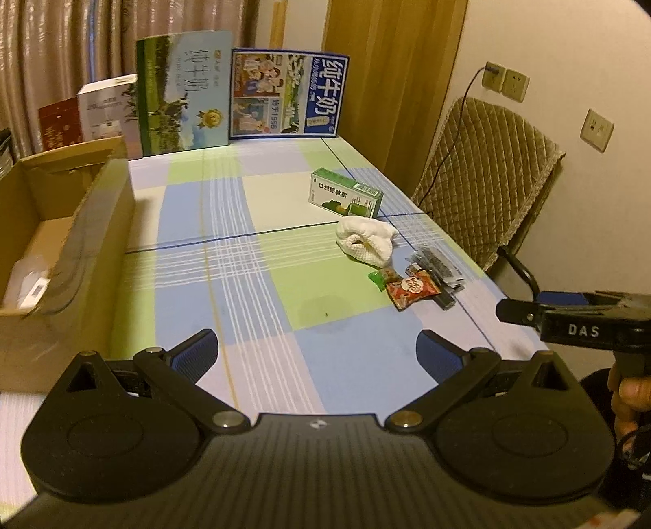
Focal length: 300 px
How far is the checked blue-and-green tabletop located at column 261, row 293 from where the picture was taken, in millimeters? 353 millimeters
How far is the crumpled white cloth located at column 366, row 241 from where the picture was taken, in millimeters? 396 millimeters
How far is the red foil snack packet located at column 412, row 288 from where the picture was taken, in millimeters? 368 millimeters
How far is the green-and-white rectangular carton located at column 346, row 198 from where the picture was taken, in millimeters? 471 millimeters
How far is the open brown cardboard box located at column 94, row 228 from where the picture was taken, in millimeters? 250 millimeters
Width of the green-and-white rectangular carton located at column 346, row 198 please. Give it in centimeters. 6.1 centimeters
